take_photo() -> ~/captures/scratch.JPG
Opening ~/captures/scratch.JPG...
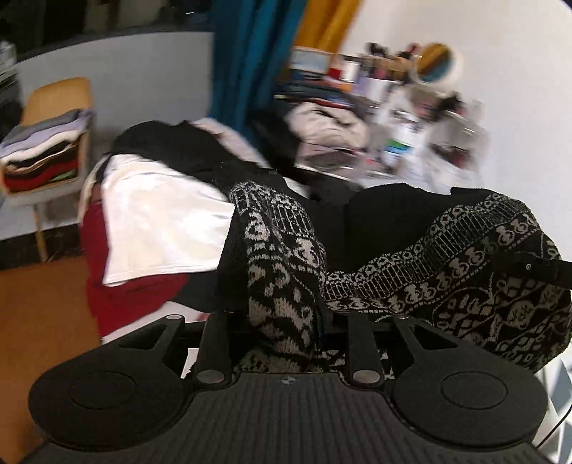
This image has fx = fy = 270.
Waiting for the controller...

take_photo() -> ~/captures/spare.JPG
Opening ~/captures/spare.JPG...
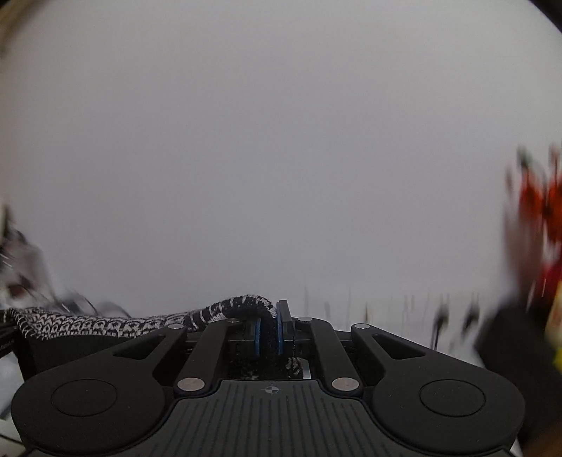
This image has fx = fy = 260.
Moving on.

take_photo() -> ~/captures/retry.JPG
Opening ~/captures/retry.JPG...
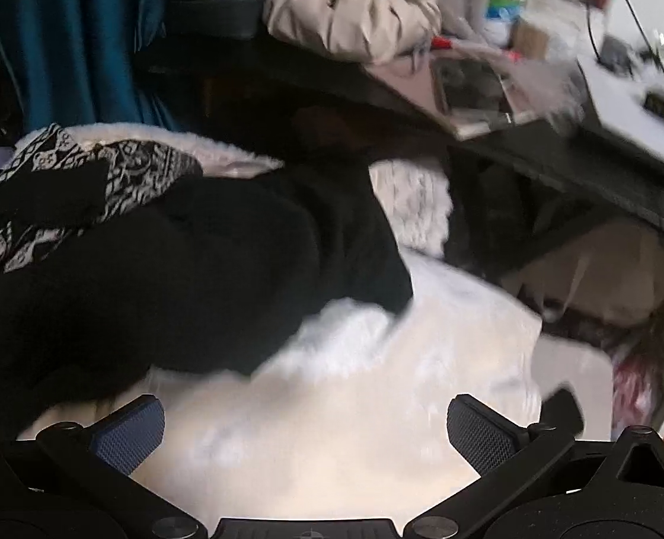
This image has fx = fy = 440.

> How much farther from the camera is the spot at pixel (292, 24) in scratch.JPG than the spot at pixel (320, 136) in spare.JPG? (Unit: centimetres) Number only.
36.5
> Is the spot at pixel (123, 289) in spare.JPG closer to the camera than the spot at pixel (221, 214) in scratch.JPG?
Yes.
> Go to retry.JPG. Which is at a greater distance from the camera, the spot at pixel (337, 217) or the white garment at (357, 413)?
spot at pixel (337, 217)
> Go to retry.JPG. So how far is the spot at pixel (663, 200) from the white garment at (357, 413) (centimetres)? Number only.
41.7
